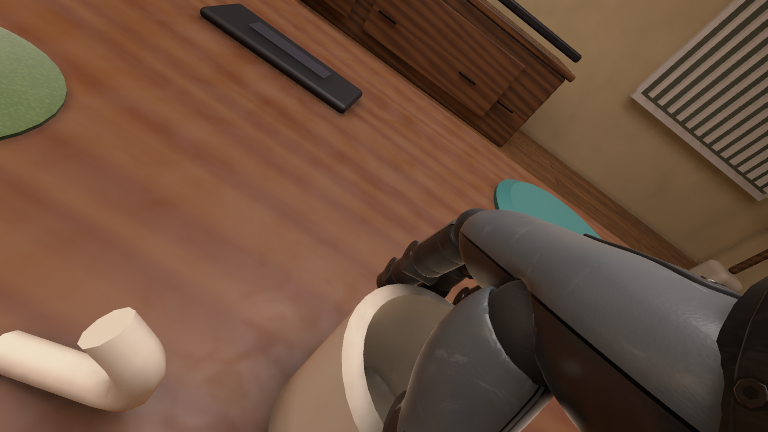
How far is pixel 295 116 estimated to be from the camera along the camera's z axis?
0.410 metres

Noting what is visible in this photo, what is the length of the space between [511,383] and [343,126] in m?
0.417

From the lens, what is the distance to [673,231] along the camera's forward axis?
3067mm

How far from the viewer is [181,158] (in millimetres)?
280

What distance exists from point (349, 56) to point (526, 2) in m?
2.384

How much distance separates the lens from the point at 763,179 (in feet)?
8.364

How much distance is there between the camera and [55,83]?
0.843 feet

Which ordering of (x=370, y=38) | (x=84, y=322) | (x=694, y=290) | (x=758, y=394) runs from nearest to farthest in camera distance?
1. (x=758, y=394)
2. (x=694, y=290)
3. (x=84, y=322)
4. (x=370, y=38)

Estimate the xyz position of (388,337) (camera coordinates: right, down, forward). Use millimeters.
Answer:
(3, 73, 208)

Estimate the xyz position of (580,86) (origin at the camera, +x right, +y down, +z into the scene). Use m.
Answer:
(1.485, -0.979, 2.616)

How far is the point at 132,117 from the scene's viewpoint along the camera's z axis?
28.1 cm

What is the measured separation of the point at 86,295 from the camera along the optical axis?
18.6 centimetres

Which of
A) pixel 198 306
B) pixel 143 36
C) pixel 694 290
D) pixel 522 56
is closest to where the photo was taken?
pixel 694 290

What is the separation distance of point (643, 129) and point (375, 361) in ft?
10.700

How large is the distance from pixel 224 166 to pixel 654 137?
3325mm

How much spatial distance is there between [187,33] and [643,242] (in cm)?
316.1

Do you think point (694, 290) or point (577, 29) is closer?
point (694, 290)

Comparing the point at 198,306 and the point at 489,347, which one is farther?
the point at 198,306

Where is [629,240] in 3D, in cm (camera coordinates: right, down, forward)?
(174.3, 17.4, 245.7)

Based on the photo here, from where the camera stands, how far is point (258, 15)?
0.541 m

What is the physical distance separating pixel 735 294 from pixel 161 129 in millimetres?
347

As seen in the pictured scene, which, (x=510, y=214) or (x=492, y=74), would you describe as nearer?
(x=510, y=214)

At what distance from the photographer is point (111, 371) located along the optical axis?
0.118 meters
